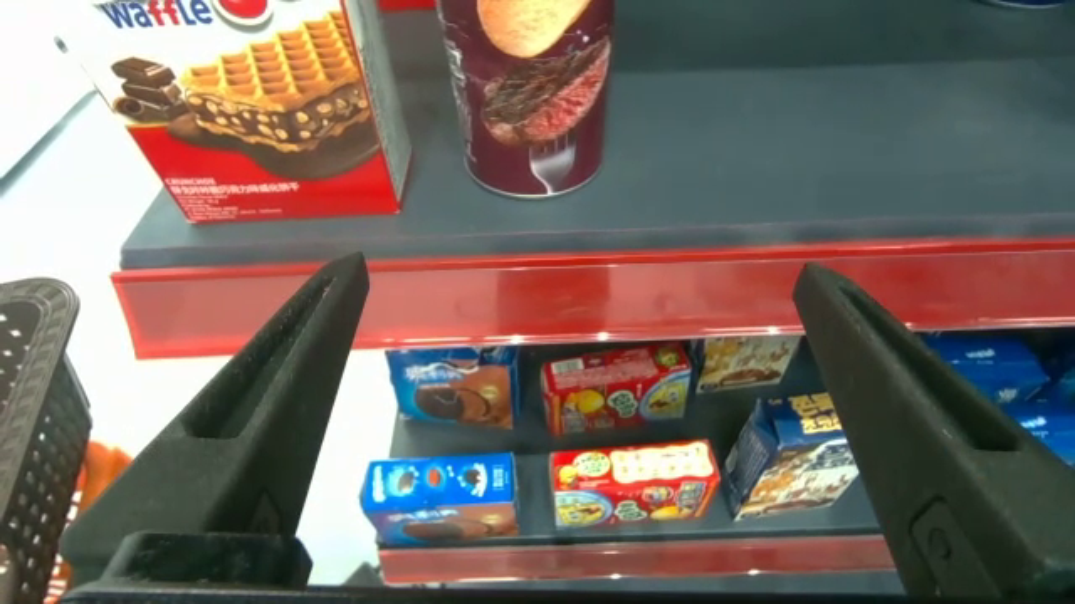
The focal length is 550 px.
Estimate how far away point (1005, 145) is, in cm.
25.7
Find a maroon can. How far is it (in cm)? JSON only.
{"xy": [528, 44], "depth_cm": 18.1}
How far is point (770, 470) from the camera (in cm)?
43.4
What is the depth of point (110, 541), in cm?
6.2
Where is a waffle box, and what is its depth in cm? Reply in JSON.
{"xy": [244, 86], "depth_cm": 17.8}
